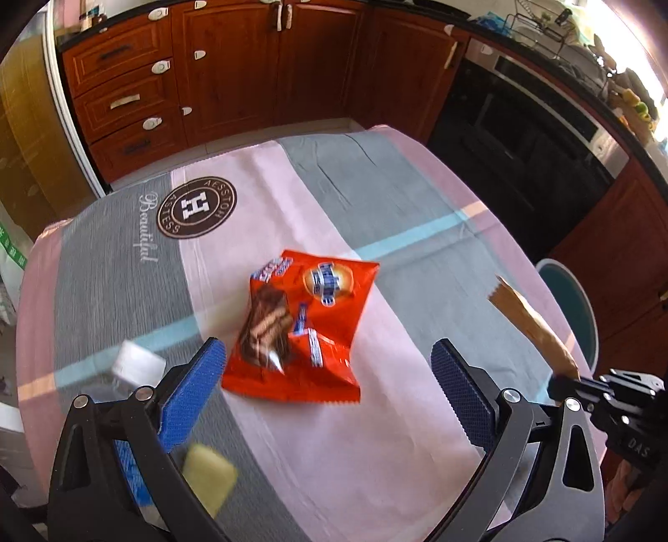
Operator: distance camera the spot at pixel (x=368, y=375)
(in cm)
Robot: It's 15.9 cm away.
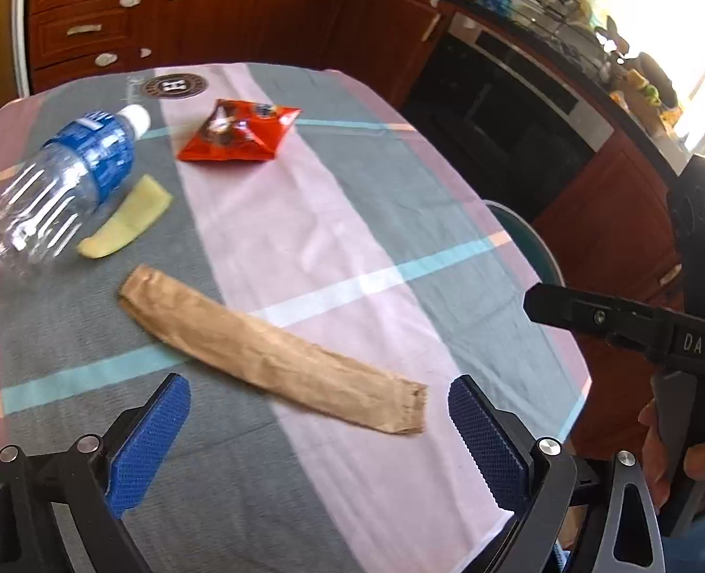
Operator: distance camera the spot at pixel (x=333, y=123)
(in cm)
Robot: It's 35.0 cm away.
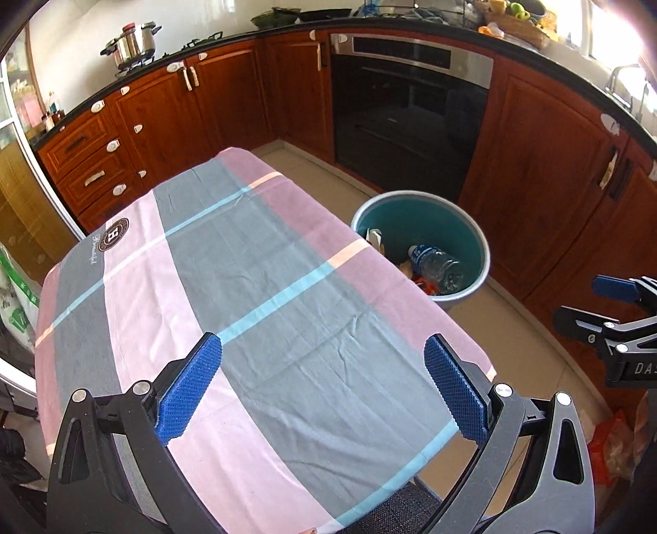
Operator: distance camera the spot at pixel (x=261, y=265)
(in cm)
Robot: It's 28.8 cm away.
